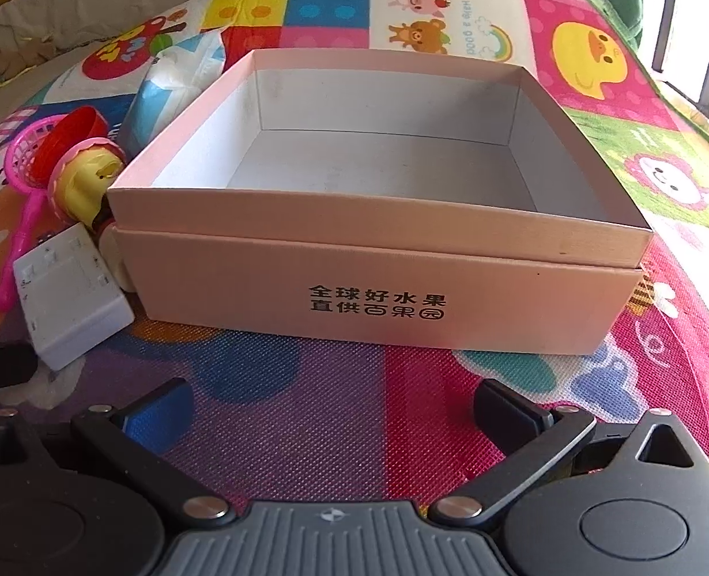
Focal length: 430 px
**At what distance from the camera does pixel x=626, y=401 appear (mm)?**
151

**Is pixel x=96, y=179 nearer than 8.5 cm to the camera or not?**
Nope.

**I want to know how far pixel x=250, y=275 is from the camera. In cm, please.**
15.2

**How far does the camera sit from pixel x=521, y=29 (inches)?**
16.9

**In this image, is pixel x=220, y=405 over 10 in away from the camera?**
Nope.

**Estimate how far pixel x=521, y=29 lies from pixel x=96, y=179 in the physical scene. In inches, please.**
19.4

